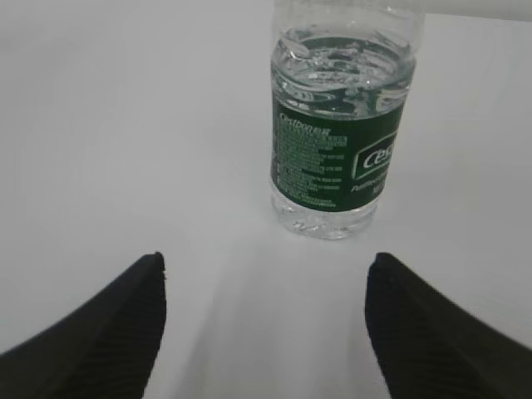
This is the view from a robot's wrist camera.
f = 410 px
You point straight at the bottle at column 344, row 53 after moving 1 inch right and 2 inches up.
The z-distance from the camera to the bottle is 6 inches.
